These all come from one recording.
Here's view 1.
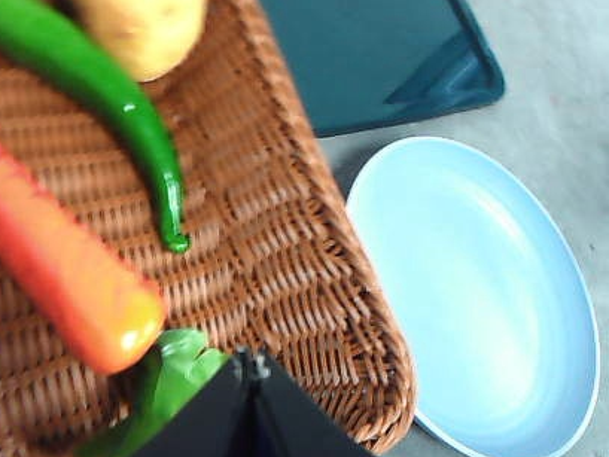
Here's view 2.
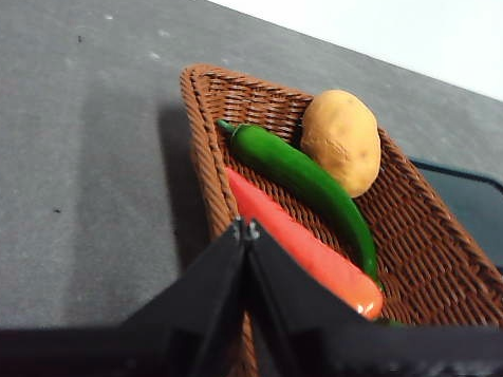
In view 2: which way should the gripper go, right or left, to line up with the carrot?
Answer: Right.
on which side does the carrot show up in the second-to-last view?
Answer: Left.
